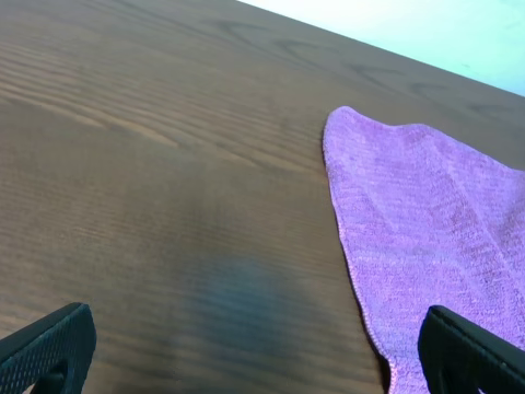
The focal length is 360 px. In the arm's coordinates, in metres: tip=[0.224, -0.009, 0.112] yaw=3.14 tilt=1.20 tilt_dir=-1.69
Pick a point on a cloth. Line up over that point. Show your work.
Cloth: at (464, 234)
Where the gripper would land: below the image
Gap right in the image ≈ 0.249 m
Gap up in the image ≈ 0.162 m
Image right, in the arm's axes = (cos(yaw), sin(yaw)) = (cos(3.14), sin(3.14)) = (-1.000, 0.002)
Image up, in the arm's axes = (-sin(yaw), cos(yaw)) = (-0.002, -1.000)
Move = gap right × image right + gap up × image up = 0.249 × (-1.000, 0.002) + 0.162 × (-0.002, -1.000) = (-0.249, -0.162) m
Goal = tip + move = (0.224, -0.009) + (-0.249, -0.162) = (-0.025, -0.171) m
Length of the move = √((-0.249)² + (-0.162)²) = 0.297 m
Lined up to begin with (within 0.02 m)? 0.297 ≥ 0.02, so no
